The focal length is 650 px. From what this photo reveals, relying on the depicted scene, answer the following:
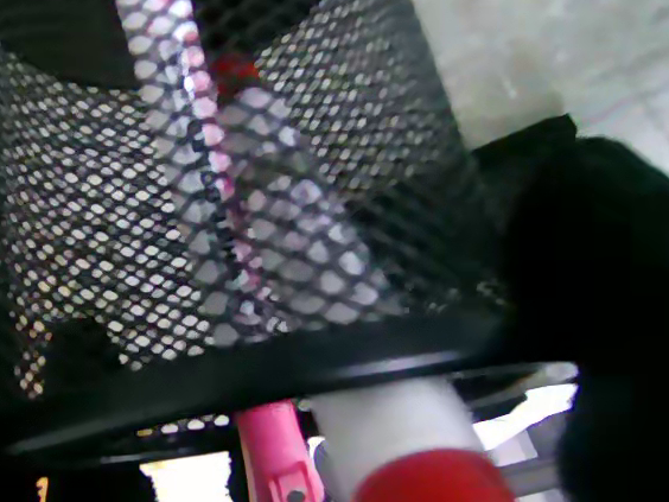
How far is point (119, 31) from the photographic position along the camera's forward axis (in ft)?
0.268

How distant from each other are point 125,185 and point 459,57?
16.8cm

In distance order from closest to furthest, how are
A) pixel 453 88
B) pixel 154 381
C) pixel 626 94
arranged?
pixel 154 381 → pixel 453 88 → pixel 626 94

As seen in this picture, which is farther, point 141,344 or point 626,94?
point 626,94

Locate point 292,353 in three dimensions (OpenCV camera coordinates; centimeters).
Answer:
(-0.5, 1.1, 6.9)

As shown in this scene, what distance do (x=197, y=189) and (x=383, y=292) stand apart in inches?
0.94

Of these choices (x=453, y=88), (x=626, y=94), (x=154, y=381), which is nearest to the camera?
(x=154, y=381)

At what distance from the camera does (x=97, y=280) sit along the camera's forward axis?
7.2cm

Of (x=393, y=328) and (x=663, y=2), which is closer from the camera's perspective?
(x=393, y=328)

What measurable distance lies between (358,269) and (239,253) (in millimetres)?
13

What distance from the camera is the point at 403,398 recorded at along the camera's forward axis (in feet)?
0.231

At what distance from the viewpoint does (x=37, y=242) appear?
7.5cm

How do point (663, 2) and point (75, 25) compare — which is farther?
point (663, 2)

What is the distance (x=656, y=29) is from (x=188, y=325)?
237 mm

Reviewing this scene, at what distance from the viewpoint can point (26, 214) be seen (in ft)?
0.253

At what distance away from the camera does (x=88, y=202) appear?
0.075 metres

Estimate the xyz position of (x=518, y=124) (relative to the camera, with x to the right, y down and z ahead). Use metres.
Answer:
(0.070, -0.050, 0.288)

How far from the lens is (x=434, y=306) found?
0.074m

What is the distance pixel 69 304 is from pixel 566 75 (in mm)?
230

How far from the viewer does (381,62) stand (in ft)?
0.304

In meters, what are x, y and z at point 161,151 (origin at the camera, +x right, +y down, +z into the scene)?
(-0.021, -0.012, 0.076)

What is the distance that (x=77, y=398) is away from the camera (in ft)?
0.223
